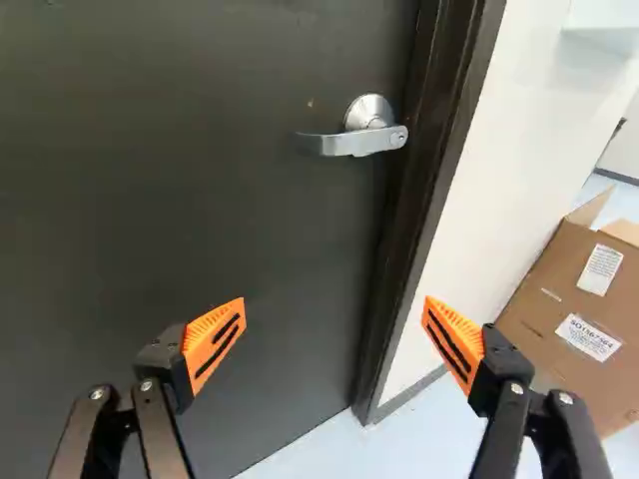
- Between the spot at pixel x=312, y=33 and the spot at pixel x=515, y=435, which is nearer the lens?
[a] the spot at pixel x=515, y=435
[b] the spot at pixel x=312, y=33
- [a] the spot at pixel x=515, y=435
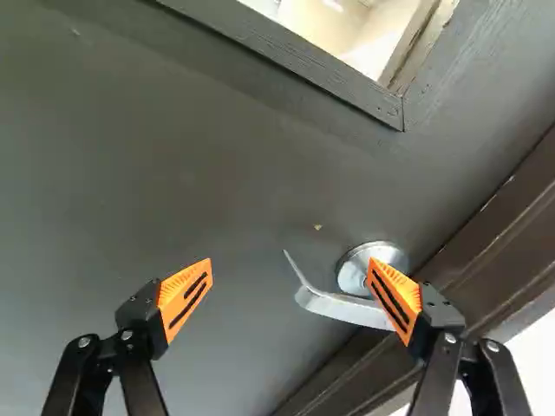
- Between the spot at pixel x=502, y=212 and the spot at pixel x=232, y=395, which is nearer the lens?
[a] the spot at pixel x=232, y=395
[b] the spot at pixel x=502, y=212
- [b] the spot at pixel x=502, y=212
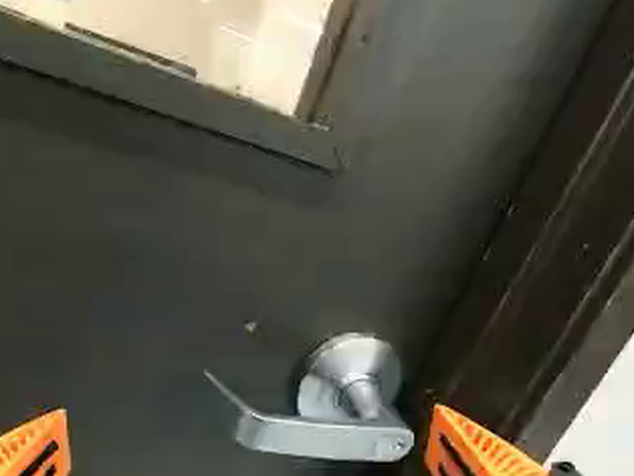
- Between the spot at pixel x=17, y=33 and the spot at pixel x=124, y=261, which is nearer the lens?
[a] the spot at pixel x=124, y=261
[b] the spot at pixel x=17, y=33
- [b] the spot at pixel x=17, y=33
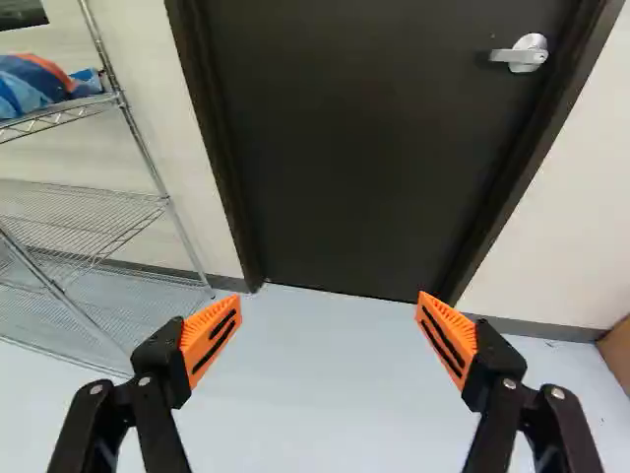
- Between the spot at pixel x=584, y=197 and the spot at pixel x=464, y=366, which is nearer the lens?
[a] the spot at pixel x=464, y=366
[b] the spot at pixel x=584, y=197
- [a] the spot at pixel x=464, y=366
